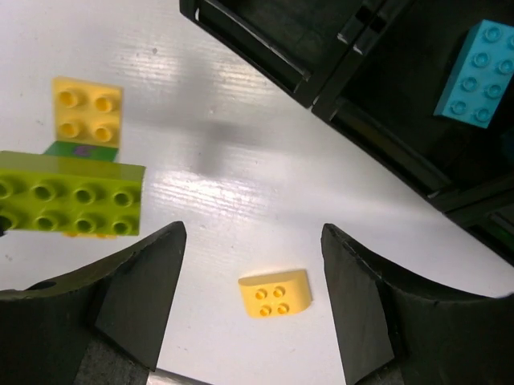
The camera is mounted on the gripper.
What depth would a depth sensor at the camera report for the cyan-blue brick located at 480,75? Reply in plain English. Around 21.1cm.
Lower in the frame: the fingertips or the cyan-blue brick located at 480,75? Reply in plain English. In the frame, the fingertips appear lower than the cyan-blue brick located at 480,75.
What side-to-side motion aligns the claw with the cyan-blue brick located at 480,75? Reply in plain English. Around 15.2cm right.
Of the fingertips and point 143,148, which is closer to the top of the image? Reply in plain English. Point 143,148 is nearer the top of the image than the fingertips.
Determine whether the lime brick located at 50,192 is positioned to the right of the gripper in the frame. No.
